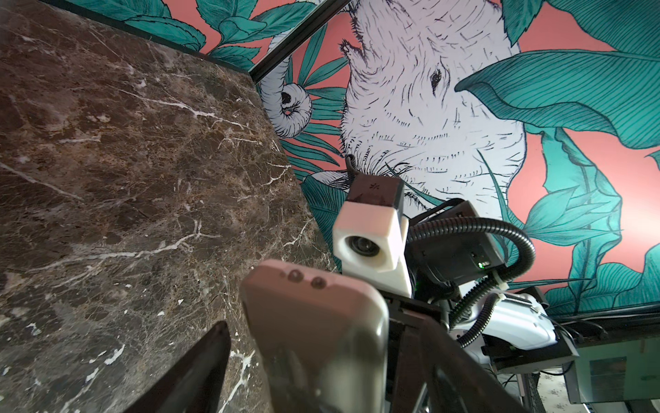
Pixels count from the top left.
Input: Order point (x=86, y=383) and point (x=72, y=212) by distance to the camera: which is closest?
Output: Of point (x=86, y=383) and point (x=72, y=212), nearest the camera position is point (x=86, y=383).
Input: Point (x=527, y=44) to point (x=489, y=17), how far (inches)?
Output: The straight-line distance between point (x=527, y=44) and point (x=489, y=17) is 4.2in.
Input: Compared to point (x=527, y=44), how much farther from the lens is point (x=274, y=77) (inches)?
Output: The front-to-back separation from point (x=527, y=44) back to point (x=274, y=77) is 10.2in.
